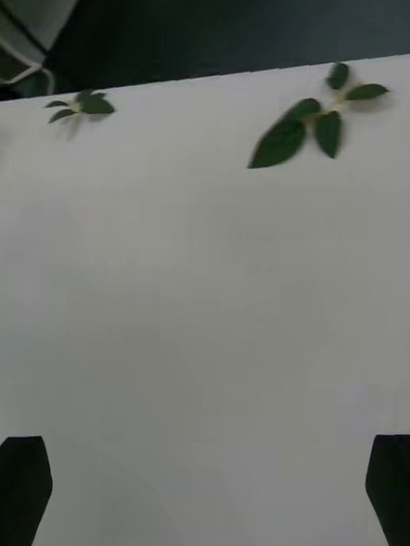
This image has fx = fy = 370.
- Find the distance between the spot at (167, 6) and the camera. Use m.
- 2.138 metres.
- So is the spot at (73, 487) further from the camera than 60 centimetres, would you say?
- nope
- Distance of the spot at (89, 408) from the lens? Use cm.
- Depth: 41.4 centimetres.
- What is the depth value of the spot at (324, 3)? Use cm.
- Close to 153.8 centimetres.
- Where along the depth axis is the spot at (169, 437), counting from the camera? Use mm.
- Maybe 358 millimetres.
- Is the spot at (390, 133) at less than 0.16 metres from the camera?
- nope
